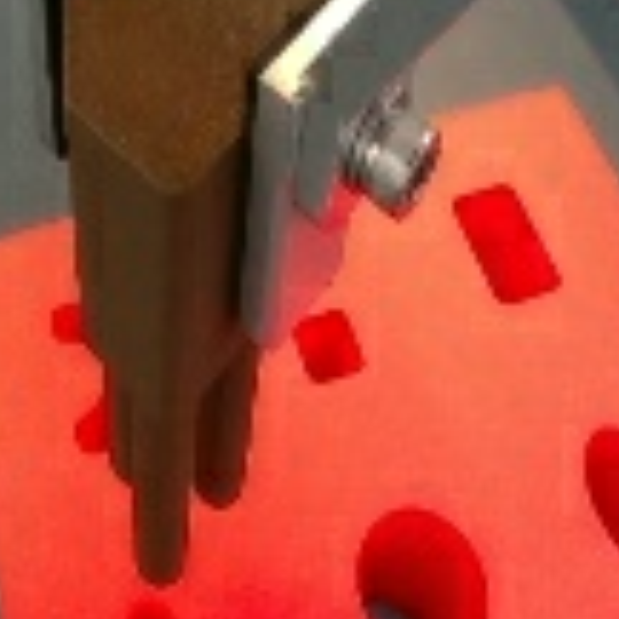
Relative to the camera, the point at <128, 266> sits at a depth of 12.7 cm.
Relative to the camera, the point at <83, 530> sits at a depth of 23.8 cm.
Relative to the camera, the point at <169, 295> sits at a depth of 12.4 cm.
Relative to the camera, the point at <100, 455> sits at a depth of 24.9 cm.
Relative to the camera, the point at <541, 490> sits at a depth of 27.0 cm.
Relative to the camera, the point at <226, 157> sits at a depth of 11.8 cm.
